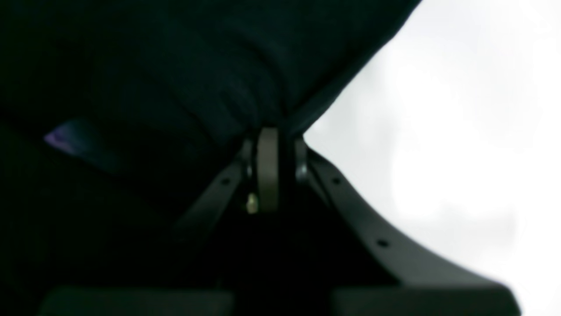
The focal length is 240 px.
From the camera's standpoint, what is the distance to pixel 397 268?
49 millimetres

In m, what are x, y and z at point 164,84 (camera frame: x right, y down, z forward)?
(-0.064, -0.040, 0.131)

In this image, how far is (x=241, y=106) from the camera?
12.8 cm

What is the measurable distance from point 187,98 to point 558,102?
263mm

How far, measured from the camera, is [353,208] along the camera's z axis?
0.228ft

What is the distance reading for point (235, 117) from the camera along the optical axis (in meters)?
0.128

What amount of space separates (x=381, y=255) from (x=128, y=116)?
137 mm

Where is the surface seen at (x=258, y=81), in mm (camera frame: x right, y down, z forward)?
(-12, -41, 130)

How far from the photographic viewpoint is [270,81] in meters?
0.130

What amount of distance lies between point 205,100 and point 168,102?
0.067 ft

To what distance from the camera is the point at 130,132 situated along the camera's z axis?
5.09 inches

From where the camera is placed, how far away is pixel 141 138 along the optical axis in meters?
0.129

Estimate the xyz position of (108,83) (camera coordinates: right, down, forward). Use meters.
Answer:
(-0.094, -0.041, 0.130)

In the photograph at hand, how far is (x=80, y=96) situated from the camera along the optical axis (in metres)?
0.129

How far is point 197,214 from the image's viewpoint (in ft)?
0.226

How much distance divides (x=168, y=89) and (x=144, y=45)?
0.028 m

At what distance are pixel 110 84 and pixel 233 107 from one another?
6.9cm
